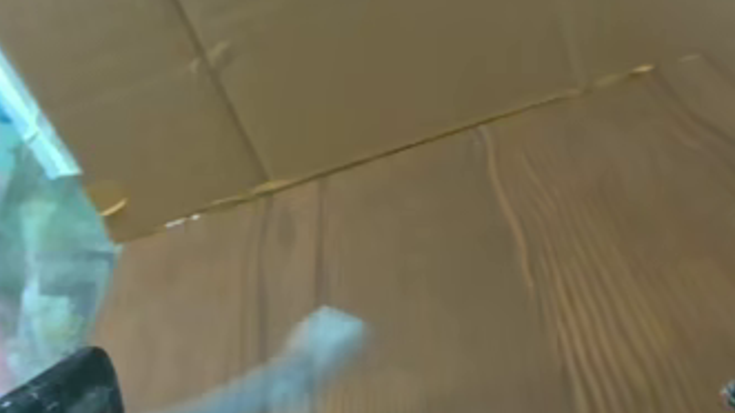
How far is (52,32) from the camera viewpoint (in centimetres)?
77.2

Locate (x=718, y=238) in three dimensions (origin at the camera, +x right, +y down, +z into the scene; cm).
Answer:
(28.2, 2.6, 56.6)

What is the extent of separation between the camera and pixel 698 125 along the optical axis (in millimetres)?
689

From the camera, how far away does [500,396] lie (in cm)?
52.7

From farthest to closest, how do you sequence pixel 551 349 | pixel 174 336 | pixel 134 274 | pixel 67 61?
pixel 134 274 → pixel 67 61 → pixel 174 336 → pixel 551 349

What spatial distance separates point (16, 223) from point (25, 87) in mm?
191

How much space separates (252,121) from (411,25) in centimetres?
21.4

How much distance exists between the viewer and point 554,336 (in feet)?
1.807

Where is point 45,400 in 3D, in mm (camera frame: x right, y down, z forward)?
(-36, 22, 84)

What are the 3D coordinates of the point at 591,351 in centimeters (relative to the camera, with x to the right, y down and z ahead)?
(16.4, 10.6, 52.7)

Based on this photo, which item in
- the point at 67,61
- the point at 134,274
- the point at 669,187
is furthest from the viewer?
the point at 134,274

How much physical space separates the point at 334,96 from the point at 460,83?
0.145 meters

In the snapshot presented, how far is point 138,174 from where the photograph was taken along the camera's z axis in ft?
2.862

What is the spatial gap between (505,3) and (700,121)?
23.6 centimetres

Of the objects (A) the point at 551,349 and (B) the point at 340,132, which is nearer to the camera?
(A) the point at 551,349

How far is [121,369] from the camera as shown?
0.712m

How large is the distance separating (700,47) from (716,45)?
0.018 metres

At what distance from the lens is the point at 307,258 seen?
2.449 feet

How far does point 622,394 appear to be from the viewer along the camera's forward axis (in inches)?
19.26

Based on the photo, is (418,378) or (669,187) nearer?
(418,378)

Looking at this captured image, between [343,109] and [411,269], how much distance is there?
0.783 feet

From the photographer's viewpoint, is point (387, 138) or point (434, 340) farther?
point (387, 138)

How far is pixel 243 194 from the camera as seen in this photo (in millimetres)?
890
